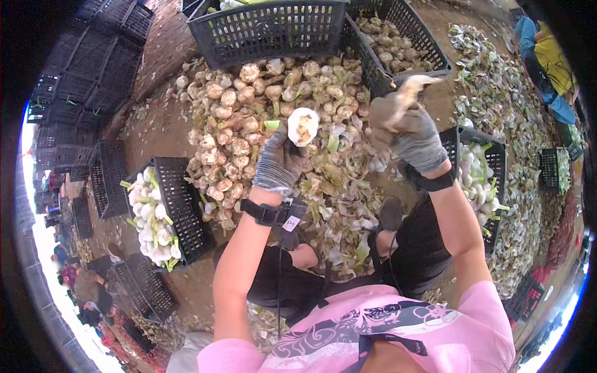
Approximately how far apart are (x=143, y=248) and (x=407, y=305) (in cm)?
93.1

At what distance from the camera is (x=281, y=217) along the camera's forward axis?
32.2cm

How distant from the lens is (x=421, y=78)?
0.147 m

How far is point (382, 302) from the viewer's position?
0.874 ft

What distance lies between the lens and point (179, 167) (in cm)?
69.7

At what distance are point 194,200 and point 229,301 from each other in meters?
0.632

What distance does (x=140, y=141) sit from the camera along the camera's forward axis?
800mm

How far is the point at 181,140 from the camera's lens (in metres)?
0.757

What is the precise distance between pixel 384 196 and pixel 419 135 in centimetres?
53.5

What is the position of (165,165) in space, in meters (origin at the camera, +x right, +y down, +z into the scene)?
(-0.573, -0.104, 0.615)

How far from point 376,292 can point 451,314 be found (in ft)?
0.812

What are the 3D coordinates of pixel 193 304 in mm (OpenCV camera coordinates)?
(-773, 776, 957)

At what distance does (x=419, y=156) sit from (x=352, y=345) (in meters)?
0.281

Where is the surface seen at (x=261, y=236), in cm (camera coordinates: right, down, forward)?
(-7.7, 7.8, 31.3)

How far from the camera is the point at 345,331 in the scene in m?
0.212

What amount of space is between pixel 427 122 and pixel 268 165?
0.779 feet

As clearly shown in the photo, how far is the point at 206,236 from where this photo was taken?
29.66 inches

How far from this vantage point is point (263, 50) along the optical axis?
1.756 ft
